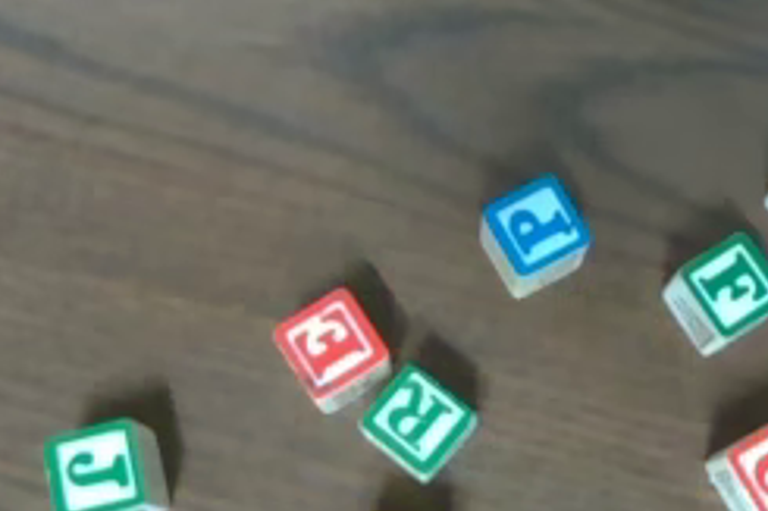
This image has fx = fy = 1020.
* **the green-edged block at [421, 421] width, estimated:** 31 millimeters
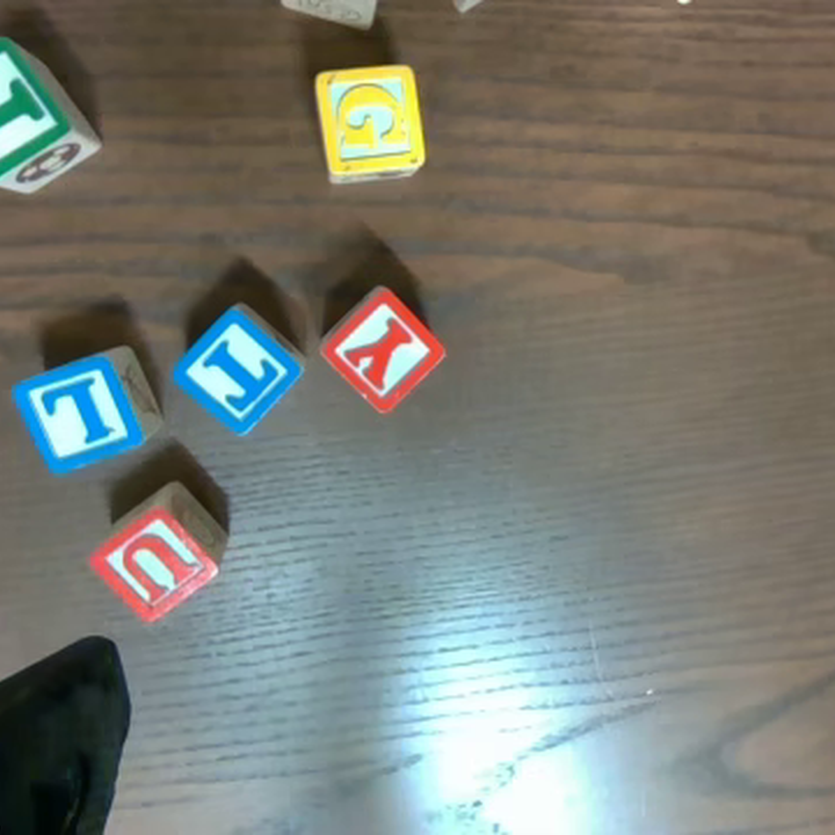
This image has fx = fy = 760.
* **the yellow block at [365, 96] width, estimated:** 29 millimeters
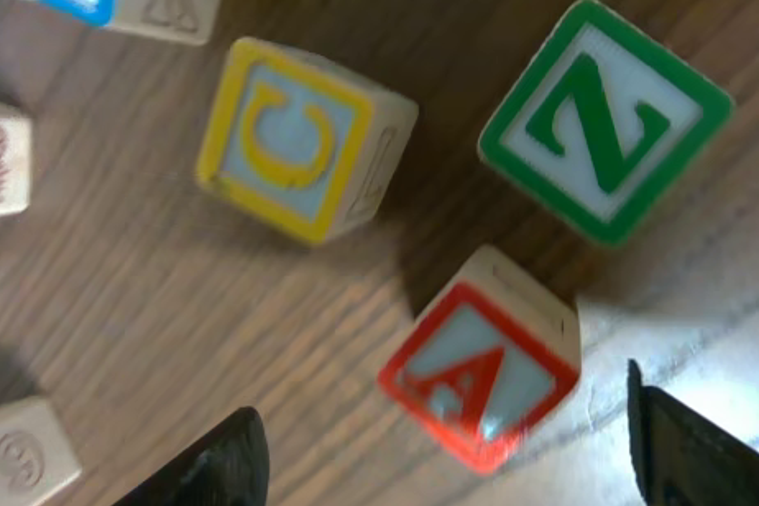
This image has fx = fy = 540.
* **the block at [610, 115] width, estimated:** 30 millimeters
